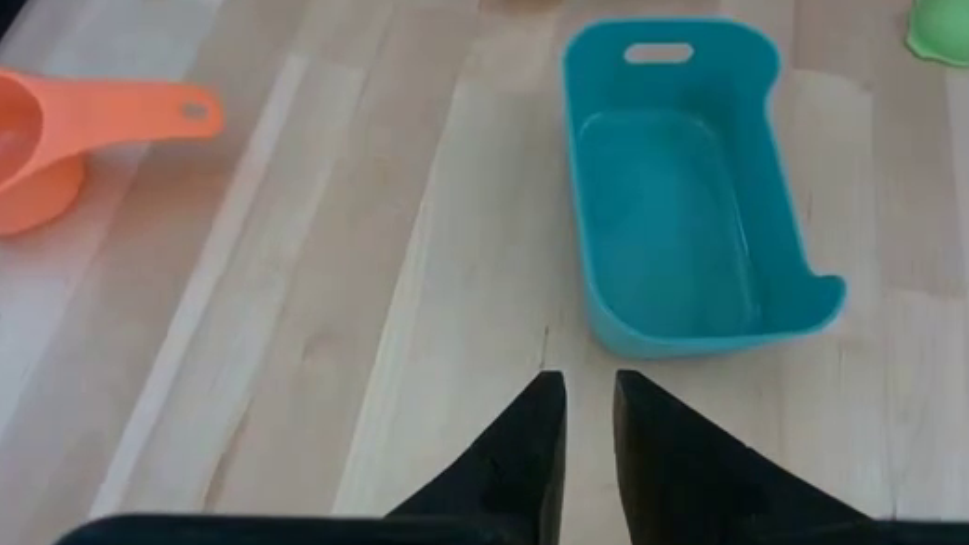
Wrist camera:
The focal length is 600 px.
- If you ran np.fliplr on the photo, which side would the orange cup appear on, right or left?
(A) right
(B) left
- A
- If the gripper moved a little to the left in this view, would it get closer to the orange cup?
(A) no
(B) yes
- B
